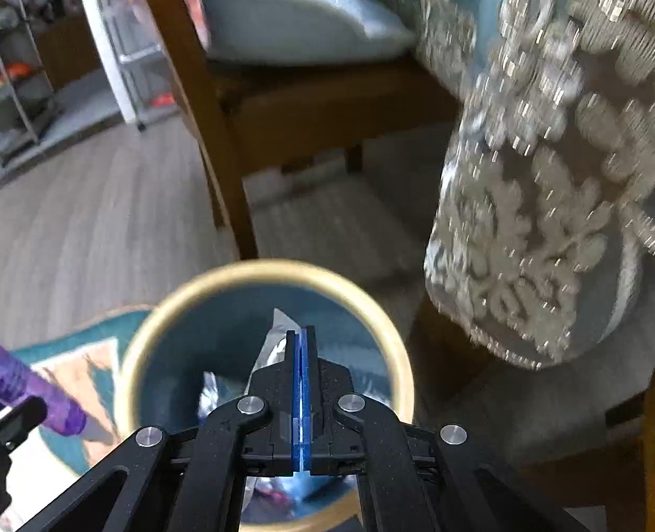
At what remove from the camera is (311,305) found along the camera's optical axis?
13.20 inches

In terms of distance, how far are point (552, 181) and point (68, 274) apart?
96.8cm

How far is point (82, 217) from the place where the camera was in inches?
32.24

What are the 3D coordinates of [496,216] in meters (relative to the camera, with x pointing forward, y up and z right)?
(0.147, 0.024, 0.085)

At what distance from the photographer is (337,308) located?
12.39 inches

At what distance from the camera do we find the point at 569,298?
0.439ft

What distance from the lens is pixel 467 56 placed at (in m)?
0.185

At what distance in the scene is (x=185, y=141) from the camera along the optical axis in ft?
3.386

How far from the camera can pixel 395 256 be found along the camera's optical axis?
66.8 cm

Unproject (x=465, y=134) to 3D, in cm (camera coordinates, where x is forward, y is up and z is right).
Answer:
(14.6, 6.6, 7.1)

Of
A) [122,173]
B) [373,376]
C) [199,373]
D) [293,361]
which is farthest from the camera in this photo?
[122,173]

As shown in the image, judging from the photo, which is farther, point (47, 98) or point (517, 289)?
point (47, 98)

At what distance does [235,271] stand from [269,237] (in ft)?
1.314

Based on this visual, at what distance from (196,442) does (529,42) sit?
0.529ft

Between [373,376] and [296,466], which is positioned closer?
[296,466]

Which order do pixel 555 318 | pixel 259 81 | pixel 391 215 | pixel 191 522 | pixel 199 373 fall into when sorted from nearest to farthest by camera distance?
pixel 191 522, pixel 555 318, pixel 259 81, pixel 199 373, pixel 391 215

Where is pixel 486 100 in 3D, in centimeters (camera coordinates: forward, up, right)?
(11.8, 7.2, 7.2)

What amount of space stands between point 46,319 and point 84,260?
19.9 centimetres

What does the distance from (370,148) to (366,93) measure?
66.7 centimetres

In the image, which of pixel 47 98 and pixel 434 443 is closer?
pixel 434 443

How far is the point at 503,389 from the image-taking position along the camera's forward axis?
0.477 meters

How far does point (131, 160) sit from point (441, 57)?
114.4 centimetres

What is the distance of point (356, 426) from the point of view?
0.241 ft
